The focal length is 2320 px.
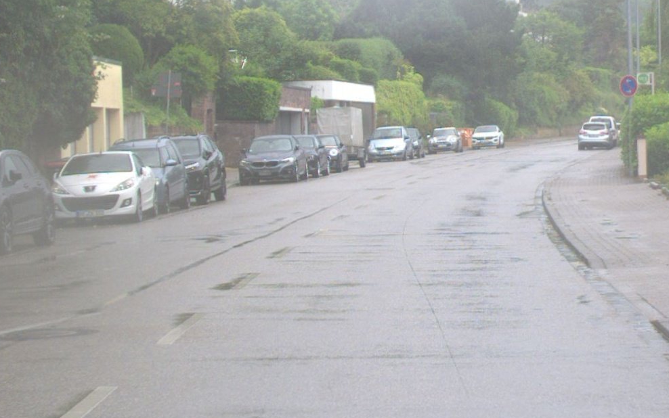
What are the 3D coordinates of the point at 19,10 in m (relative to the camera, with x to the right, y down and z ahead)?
(-6.54, -4.10, 48.30)

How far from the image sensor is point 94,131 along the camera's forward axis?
5925 cm

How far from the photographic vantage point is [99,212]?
44.0 m

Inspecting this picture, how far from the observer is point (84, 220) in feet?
145

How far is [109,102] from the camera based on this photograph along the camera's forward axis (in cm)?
5929

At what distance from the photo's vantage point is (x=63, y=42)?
53130 millimetres

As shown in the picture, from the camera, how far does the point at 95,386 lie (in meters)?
15.1

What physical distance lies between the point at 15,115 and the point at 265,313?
28958 millimetres

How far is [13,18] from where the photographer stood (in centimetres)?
4858

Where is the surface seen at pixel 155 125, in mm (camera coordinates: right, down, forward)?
(-5793, -2693, 75229)

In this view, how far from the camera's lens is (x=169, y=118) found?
78.5 metres

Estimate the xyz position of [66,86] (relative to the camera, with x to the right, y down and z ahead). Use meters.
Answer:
(-6.40, -2.90, 55.48)

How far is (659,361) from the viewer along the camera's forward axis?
17175 millimetres
